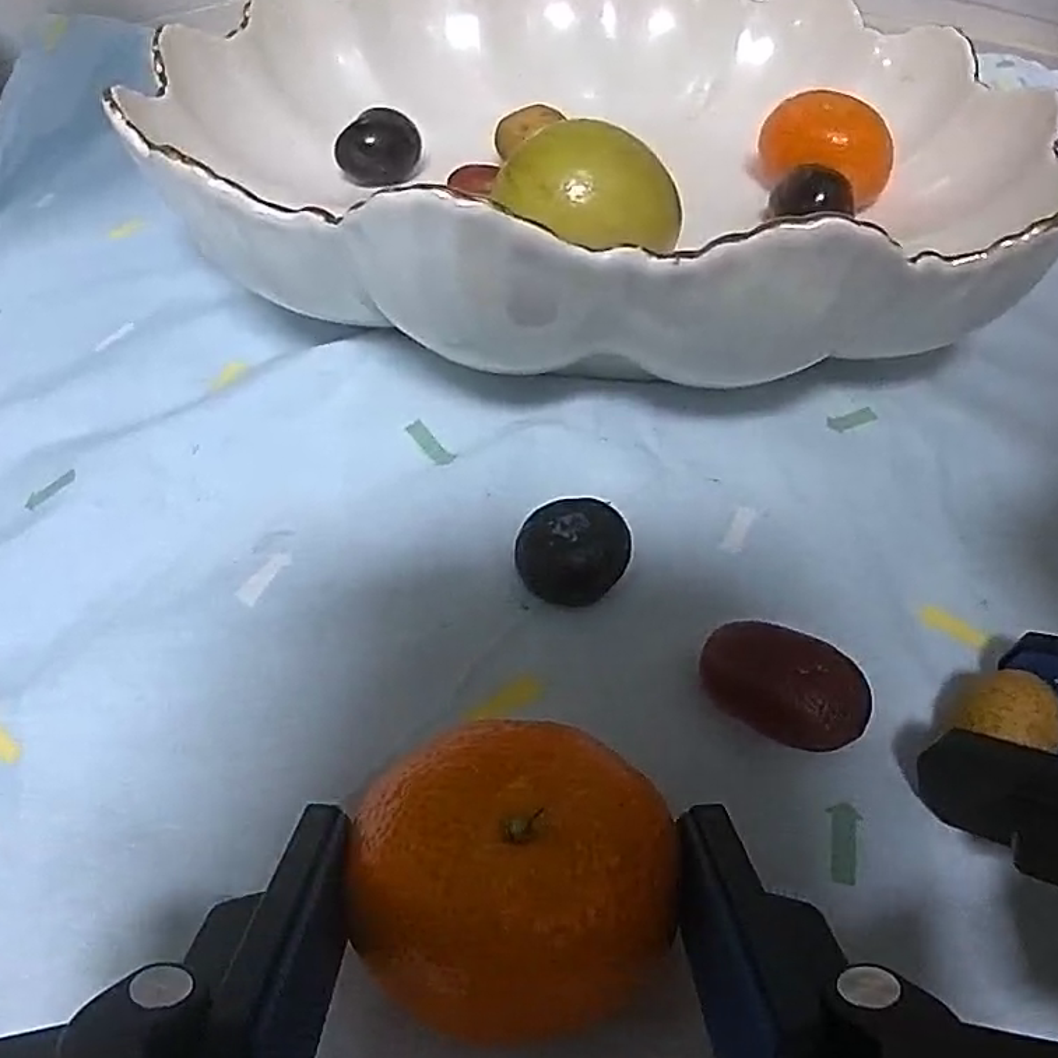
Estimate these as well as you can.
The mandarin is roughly 1.7 inches across.
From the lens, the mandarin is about 3.8 inches away.
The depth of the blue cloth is 6.6 inches.
